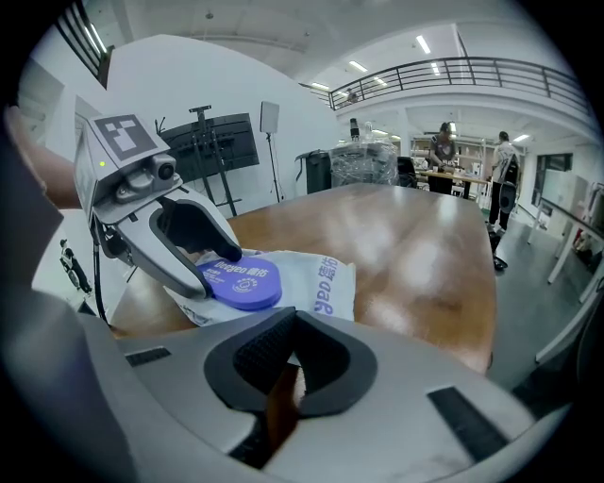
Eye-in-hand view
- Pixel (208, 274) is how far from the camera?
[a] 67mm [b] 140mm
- b
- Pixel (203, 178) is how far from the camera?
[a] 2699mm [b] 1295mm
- b
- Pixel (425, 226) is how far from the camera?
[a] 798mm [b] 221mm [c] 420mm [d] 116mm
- b
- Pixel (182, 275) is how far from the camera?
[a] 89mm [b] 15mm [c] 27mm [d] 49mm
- a
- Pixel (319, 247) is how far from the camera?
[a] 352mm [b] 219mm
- b
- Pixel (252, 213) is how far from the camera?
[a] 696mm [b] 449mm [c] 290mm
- b
